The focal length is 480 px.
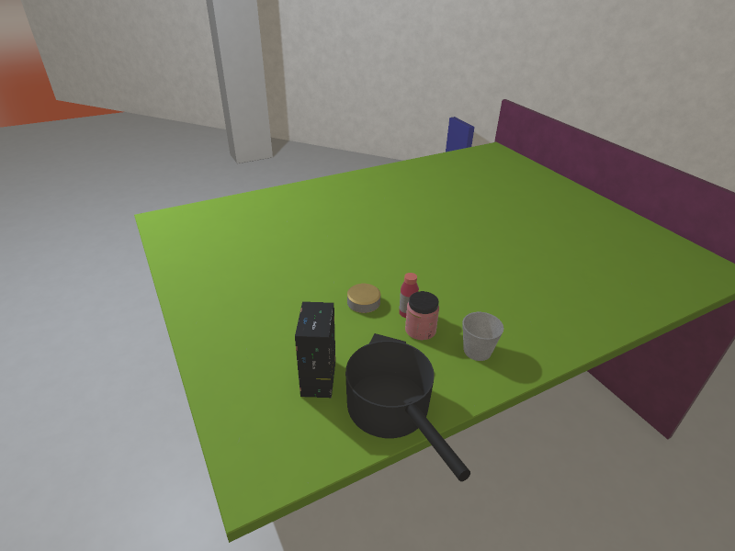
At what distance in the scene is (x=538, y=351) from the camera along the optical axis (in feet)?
3.655

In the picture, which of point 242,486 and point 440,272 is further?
point 440,272

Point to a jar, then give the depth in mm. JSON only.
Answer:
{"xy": [422, 315], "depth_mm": 1087}

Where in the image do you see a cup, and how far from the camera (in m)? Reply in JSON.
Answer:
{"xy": [482, 330], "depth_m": 1.115}

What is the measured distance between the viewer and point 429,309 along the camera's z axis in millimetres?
1079

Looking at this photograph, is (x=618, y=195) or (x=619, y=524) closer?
(x=619, y=524)

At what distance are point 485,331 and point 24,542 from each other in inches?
59.18

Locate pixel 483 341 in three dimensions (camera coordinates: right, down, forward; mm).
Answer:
(248, 140, 1033)

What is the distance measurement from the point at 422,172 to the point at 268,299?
0.928m

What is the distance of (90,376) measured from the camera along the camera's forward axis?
197.9cm

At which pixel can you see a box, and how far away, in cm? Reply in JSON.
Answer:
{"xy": [316, 349], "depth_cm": 91.1}

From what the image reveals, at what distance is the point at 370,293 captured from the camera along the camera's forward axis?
1.218 metres

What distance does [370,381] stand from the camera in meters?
1.026

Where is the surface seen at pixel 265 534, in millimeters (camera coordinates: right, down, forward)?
(-314, 794, 1485)

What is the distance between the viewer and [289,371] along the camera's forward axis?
1050mm

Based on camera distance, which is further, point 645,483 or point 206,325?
point 645,483

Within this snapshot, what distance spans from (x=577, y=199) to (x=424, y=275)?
0.761 metres

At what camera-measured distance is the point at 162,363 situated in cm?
204.3

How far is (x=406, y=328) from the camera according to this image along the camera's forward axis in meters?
1.142

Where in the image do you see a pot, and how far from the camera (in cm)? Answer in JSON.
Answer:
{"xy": [395, 385], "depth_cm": 101.9}

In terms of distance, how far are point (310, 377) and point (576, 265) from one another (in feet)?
2.857
